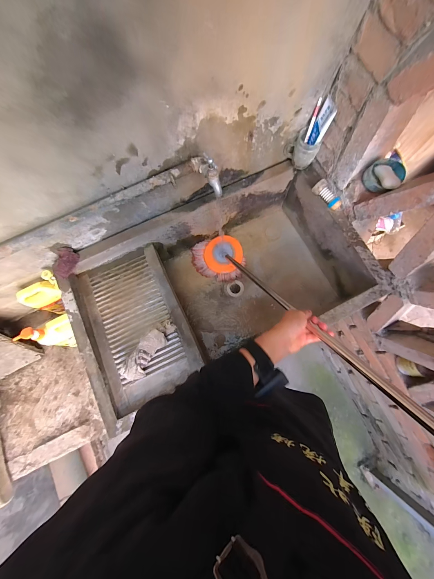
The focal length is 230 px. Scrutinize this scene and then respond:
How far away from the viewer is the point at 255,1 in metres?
0.369

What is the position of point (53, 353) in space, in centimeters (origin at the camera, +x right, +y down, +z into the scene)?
(-61.2, 23.8, 87.6)

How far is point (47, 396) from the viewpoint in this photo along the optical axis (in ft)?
2.729

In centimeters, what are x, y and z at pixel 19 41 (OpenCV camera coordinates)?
(-24.7, -31.0, 29.2)

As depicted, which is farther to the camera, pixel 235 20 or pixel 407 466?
pixel 407 466

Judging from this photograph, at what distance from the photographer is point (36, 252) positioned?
24.72 inches

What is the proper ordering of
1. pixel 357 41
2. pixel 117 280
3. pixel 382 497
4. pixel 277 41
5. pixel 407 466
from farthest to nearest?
1. pixel 382 497
2. pixel 407 466
3. pixel 117 280
4. pixel 357 41
5. pixel 277 41

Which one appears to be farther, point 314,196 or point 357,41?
point 314,196

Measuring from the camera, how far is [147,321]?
684 millimetres

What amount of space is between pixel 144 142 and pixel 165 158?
72 millimetres

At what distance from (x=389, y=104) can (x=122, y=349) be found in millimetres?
855

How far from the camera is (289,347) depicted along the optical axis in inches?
16.49

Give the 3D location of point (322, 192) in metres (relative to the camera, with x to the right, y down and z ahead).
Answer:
(0.323, -0.297, 0.713)

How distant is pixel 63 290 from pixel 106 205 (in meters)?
0.284

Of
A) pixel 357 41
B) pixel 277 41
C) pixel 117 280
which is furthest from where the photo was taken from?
pixel 117 280

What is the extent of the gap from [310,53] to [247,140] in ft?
0.658

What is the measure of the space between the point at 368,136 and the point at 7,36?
0.673 m

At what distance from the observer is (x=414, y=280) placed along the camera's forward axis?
24.48 inches

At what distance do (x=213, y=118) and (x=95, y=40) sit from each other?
0.829 feet

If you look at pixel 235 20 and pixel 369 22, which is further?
pixel 369 22

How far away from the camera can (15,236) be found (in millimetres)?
539

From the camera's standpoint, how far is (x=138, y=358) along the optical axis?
608 millimetres

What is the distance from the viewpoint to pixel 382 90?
19.08 inches
